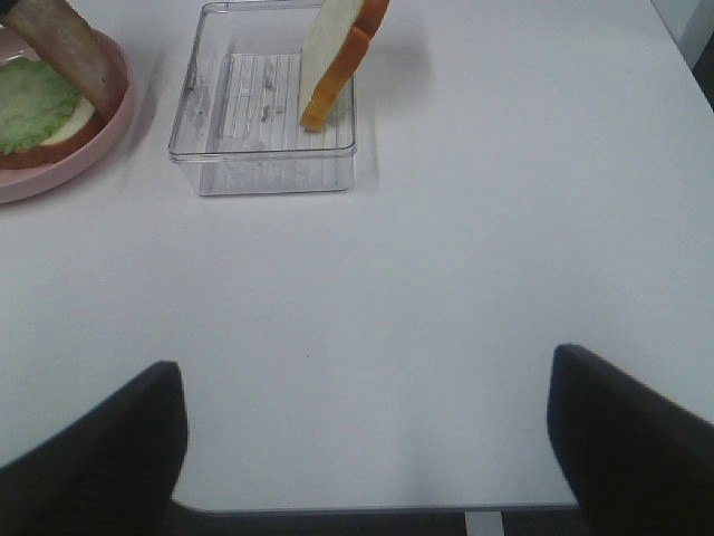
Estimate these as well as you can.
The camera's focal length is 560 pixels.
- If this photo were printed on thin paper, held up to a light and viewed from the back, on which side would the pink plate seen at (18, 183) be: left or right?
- right
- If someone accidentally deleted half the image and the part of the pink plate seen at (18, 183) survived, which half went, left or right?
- right
